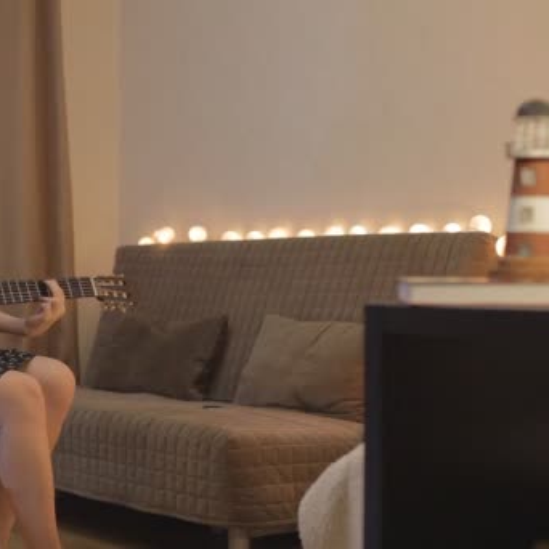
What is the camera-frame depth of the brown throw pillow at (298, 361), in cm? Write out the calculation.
Edges: (237, 383), (364, 383)
Actual span across the line of sight: about 32.2 cm
Span in the image = 364 - 237 = 127 px
Focal length: about 1240 px
Distance from the camera = focal length * actual span / span in the image = 1240 * 32.2 / 127 = 314.4 cm
